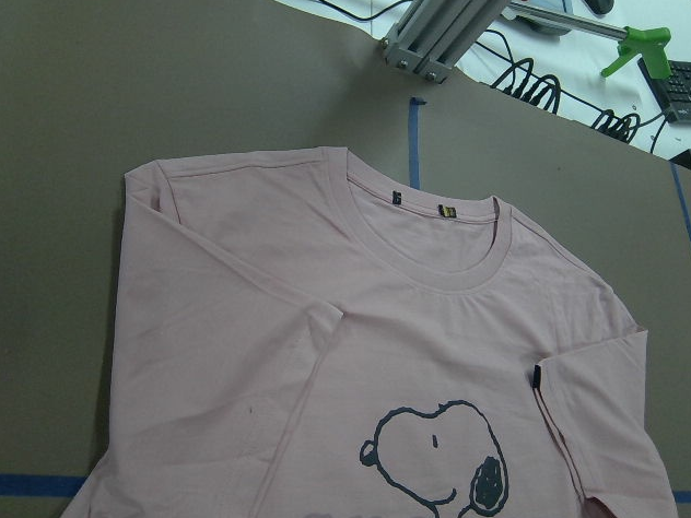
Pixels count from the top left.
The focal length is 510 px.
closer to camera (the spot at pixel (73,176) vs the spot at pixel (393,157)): the spot at pixel (73,176)
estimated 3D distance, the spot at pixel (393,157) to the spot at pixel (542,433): 10.3 in
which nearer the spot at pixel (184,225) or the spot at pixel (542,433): the spot at pixel (184,225)
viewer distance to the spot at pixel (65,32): 14.1 in
